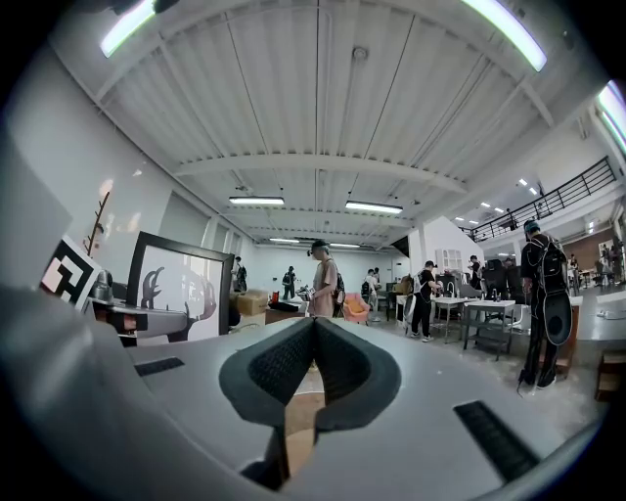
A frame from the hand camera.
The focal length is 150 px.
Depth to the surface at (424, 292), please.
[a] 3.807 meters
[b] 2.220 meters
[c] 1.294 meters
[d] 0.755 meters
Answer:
b
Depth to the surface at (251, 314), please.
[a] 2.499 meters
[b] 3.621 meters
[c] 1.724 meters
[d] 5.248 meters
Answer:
b
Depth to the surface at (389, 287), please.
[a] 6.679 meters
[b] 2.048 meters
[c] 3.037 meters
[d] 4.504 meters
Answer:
d
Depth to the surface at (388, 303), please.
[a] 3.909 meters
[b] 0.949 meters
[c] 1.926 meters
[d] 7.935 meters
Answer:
a
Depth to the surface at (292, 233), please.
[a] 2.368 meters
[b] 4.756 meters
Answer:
b
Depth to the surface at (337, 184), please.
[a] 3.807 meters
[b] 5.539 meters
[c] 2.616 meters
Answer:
c
